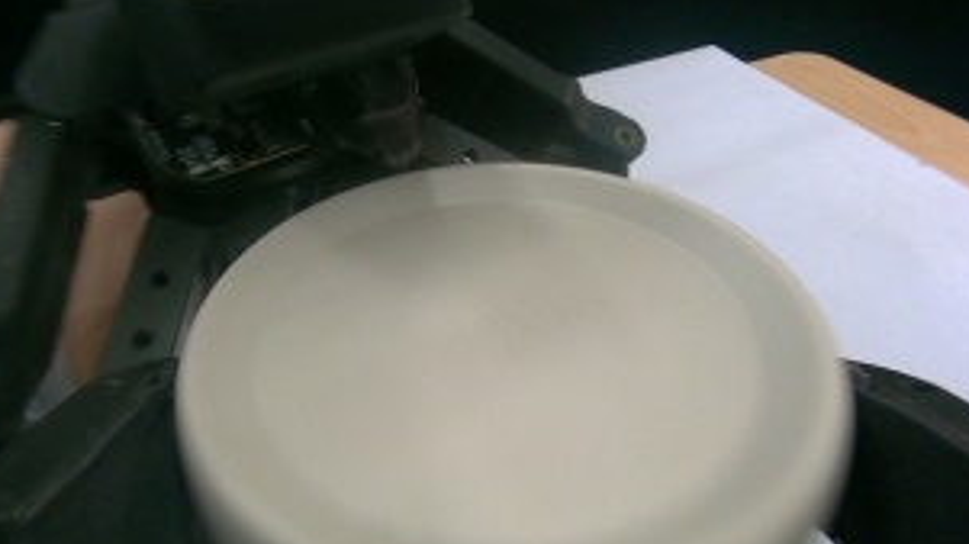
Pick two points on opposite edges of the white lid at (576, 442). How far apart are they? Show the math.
Physical size ≈ 6.9 cm
Opposite edges: (181, 442), (845, 442)
Apparent size = 845 - 181 = 664 px
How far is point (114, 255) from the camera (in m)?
0.134
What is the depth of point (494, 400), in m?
0.089
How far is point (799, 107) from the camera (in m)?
0.462
